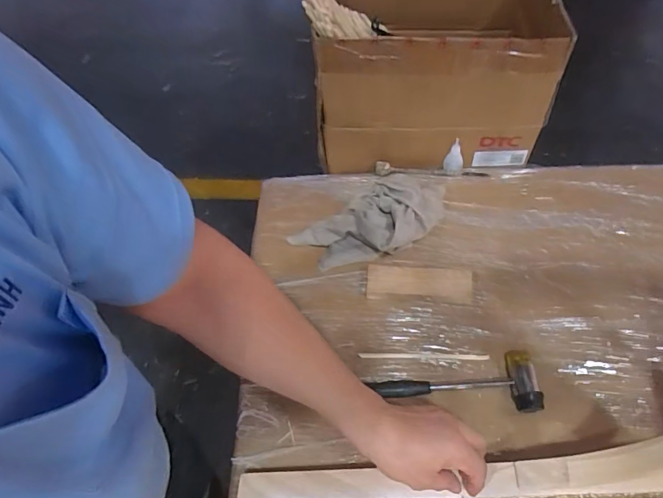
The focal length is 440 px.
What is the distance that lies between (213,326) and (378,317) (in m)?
0.328

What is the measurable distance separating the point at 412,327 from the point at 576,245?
31.8cm

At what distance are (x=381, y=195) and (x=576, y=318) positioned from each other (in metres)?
0.360

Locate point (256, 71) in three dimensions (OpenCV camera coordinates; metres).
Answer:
(-0.373, -0.908, 2.446)

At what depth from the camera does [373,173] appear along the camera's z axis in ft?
2.807

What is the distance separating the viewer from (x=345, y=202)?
792 mm

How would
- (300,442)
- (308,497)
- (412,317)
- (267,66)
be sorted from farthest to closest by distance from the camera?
(267,66) → (412,317) → (300,442) → (308,497)

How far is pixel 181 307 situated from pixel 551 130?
2254mm

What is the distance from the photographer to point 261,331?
39.5 centimetres

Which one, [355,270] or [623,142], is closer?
[355,270]

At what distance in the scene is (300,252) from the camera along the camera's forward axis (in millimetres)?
749

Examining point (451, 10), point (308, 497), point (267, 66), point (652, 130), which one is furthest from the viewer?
point (267, 66)

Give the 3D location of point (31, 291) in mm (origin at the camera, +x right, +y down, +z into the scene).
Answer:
(-139, 21, 221)

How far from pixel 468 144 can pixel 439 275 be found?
0.274 m

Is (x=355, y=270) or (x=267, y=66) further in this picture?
(x=267, y=66)

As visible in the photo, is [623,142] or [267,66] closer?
[623,142]

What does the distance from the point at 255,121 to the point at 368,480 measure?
2.086 metres

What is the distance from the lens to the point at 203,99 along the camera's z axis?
2473 mm

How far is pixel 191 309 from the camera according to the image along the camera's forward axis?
38.5 centimetres

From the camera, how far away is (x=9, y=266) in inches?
8.38

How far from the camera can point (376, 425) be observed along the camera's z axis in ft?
1.353

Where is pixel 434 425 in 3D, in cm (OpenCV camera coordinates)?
(10.5, 18.0, 42.7)

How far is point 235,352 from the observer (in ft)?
1.345
